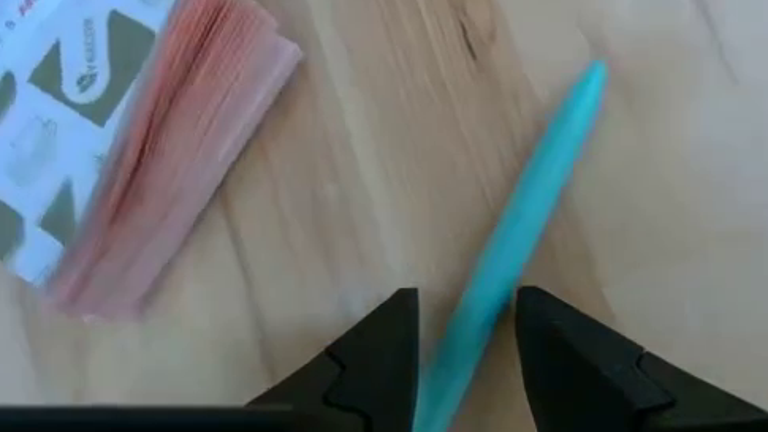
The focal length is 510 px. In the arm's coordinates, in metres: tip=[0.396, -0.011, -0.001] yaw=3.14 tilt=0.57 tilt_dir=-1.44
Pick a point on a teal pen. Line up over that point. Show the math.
Teal pen: at (444, 383)
Spot straight below the gripper: (472, 312)
Error right in the picture: about -0.006 m
Error up in the picture: about -0.015 m
Picture right, in the arm's axes = (cos(yaw), sin(yaw)) = (cos(3.14), sin(3.14)) = (-1.000, 0.002)
Picture up, in the arm's axes = (-sin(yaw), cos(yaw)) = (-0.002, -1.000)
Move = error right * picture right + error up * picture up = -0.006 * (-1.000, 0.002) + (-0.015) * (-0.002, -1.000) = (0.006, 0.015) m
Goal = tip + move = (0.396, -0.011) + (0.006, 0.015) = (0.402, 0.004) m
Distance to move = sqrt(0.006^2 + 0.015^2) = 0.016 m
Lined up already (within 0.02 m)? 0.016 < 0.02, so yes
